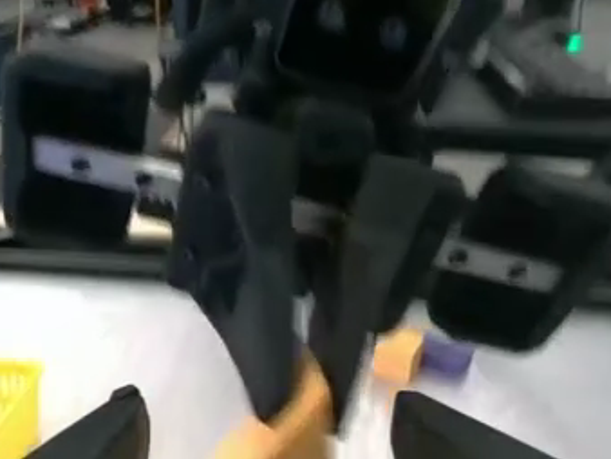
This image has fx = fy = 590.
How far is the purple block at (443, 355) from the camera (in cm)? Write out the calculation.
Physical span ~ 3.7 cm
Edge pixels: (423, 350), (470, 362)
Apparent span = sqrt((470 - 423)**2 + (362 - 350)**2) = 49 px
Depth = focal length * physical span / apparent span = 590 * 3.7 / 49 = 44.6 cm
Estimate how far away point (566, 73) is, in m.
0.845
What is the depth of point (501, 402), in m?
0.438
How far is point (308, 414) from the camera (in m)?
0.122
